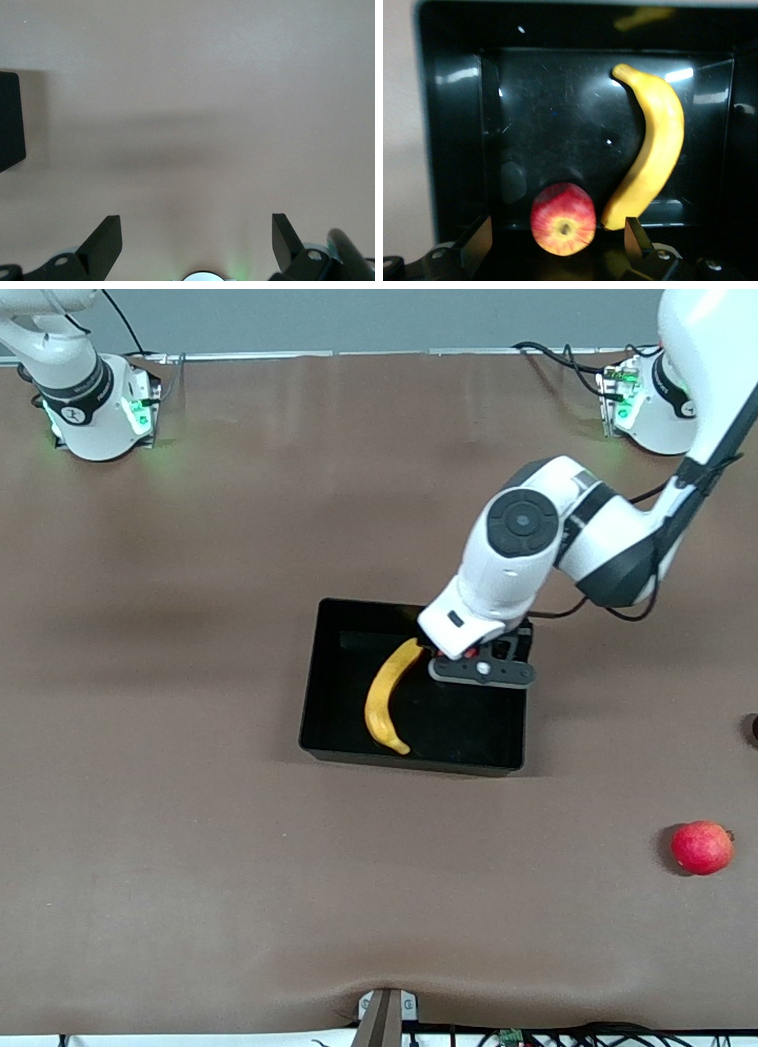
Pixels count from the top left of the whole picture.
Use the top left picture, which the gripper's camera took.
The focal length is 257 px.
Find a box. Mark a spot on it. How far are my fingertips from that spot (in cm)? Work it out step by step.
Where the fingertips would meet: pixel (197, 218), depth ≈ 16.4 cm
Box: pixel (10, 120), depth ≈ 61.0 cm
Forward = object depth − fingertip depth = 61.0 − 16.4 = 44.6 cm
Right of the fingertips ≈ -47.8 cm
Down from the fingertips ≈ -6.9 cm
Straight-line distance = √(forward² + right² + down²) = √(44.6² + (-47.8)² + (-6.9)²) = 65.7 cm
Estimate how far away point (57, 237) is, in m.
0.724
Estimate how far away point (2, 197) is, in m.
0.705
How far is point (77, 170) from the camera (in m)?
0.679
